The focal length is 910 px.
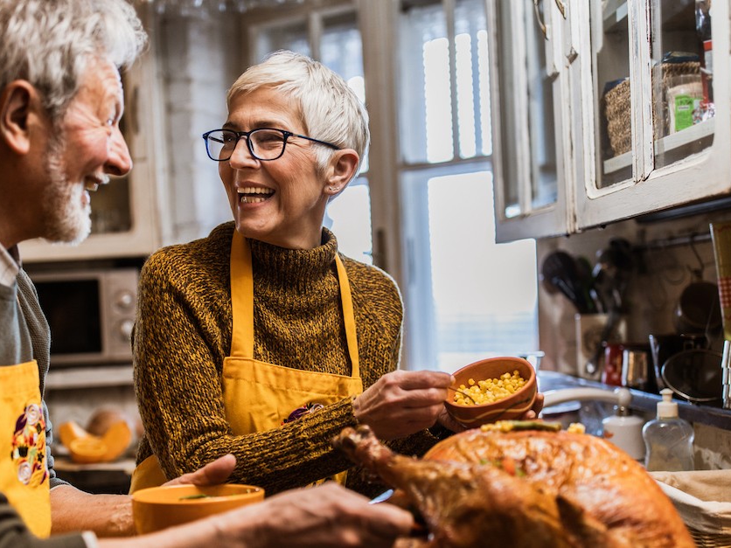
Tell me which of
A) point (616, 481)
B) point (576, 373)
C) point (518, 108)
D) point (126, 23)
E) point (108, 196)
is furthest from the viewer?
point (108, 196)

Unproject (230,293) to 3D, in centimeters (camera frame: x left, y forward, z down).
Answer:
(24, 158, 3)

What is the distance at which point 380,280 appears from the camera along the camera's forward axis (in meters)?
1.82

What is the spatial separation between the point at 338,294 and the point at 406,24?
203cm

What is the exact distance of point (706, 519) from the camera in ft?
4.18

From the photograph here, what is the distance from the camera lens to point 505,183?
99.9 inches

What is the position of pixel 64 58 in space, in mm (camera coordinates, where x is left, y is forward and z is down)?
(349, 1040, -249)

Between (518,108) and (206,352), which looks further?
(518,108)

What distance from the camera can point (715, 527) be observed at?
4.17 ft

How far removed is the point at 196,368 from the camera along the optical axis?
4.85 feet

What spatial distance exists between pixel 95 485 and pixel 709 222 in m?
2.00

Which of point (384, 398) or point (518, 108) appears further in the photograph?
point (518, 108)

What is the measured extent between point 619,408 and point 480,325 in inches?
53.6

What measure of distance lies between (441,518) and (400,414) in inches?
17.0

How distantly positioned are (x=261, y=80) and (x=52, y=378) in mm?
2176

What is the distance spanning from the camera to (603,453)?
3.21 ft

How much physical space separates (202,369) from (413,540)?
68 cm

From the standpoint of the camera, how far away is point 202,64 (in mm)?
3585

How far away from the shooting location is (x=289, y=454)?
142cm

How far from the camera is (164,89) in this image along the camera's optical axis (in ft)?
11.8

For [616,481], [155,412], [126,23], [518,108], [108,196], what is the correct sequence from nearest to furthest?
[616,481]
[126,23]
[155,412]
[518,108]
[108,196]

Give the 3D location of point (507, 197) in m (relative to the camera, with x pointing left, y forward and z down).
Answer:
(-0.39, 2.53, -0.21)

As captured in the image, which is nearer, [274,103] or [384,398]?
[384,398]
